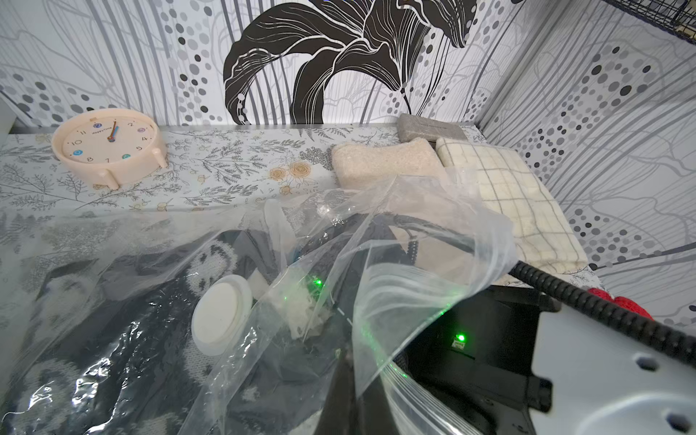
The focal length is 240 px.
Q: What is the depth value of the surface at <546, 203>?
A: 0.483m
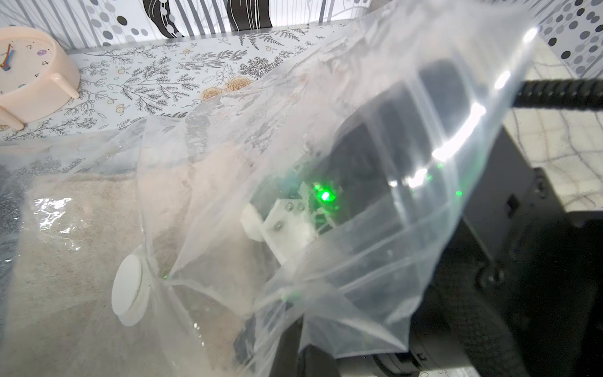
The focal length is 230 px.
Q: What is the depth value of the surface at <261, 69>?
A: 0.357m
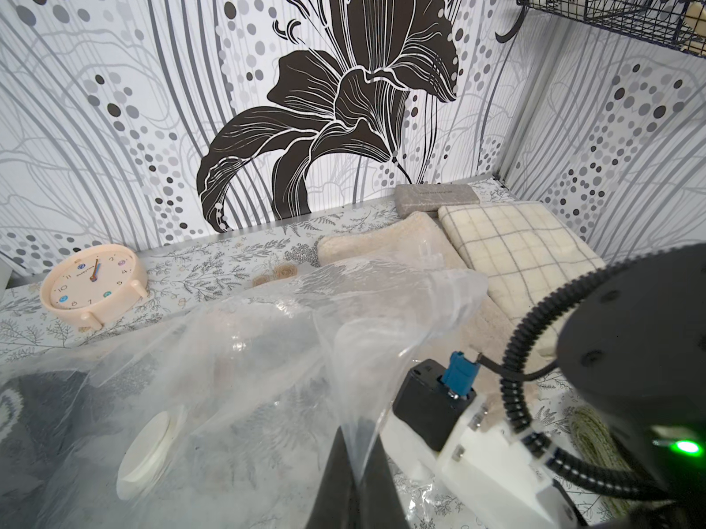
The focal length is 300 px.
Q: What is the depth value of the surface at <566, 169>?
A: 0.597m
